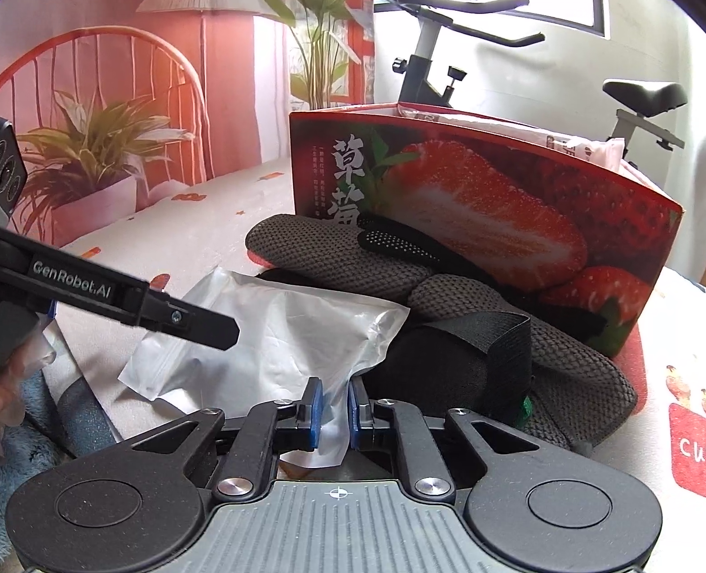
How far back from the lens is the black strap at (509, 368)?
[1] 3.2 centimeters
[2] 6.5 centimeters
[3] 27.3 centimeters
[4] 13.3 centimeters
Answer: 4
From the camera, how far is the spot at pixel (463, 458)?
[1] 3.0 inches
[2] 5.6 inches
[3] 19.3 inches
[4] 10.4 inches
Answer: 1
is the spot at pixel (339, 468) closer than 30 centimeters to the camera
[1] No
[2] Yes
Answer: 2
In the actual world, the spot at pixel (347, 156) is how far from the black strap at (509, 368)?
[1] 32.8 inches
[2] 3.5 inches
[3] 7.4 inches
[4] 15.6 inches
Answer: 3
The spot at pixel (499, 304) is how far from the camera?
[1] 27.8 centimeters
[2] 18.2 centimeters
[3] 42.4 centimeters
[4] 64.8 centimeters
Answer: 2
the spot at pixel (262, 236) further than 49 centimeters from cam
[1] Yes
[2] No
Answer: 2
